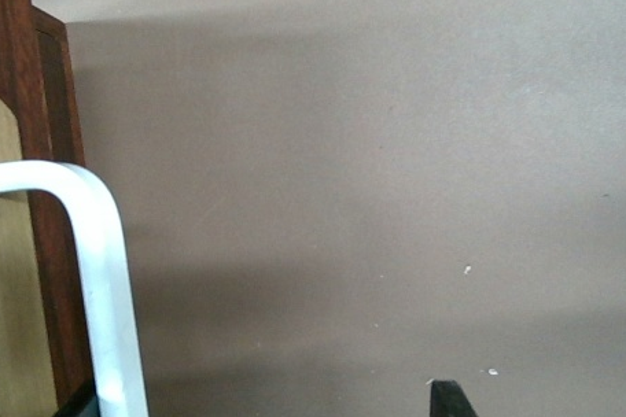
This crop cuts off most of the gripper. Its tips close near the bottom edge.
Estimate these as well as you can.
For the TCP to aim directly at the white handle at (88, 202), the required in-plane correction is 4.4 cm left and 6.6 cm up.
